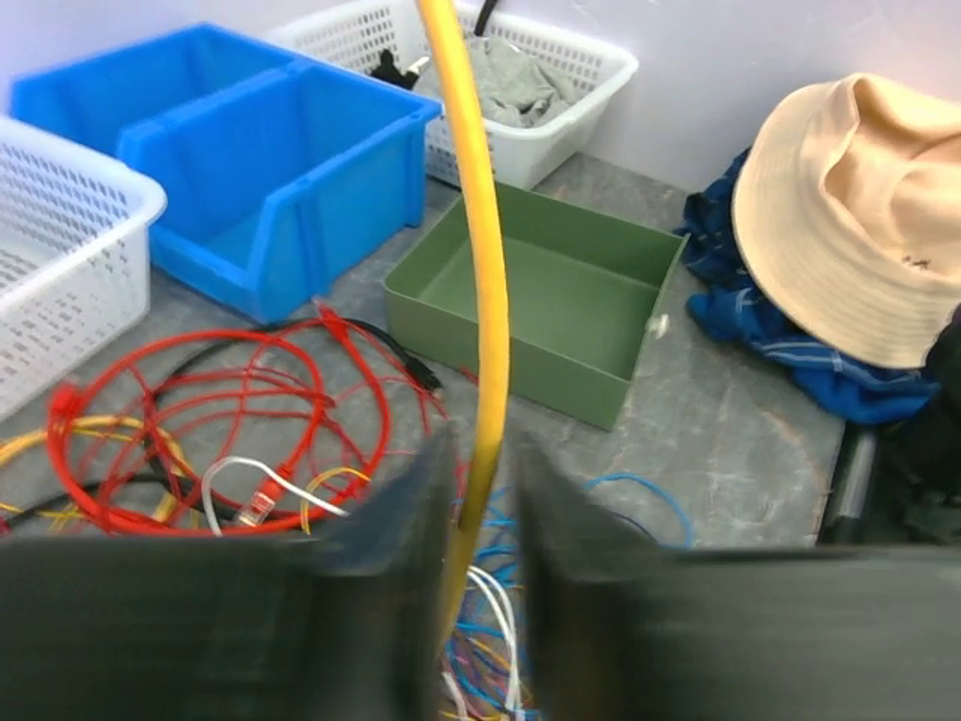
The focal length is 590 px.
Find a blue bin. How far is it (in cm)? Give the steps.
Pixel: (335, 138)
Opposite edges: (253, 79), (334, 276)
Span in pixels = √((334 − 253)² + (276 − 79)²) = 213 px
Real span ≈ 19.4 cm
Distance from the camera = focal length × real span ÷ span in pixels = 590 × 19.4 ÷ 213 = 53.7 cm
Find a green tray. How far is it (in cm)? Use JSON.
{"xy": [589, 271], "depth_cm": 55.4}
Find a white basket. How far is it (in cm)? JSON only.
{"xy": [346, 36], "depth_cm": 70.1}
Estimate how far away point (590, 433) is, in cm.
43.0
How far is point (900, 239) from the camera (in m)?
0.449
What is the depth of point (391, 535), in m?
0.078
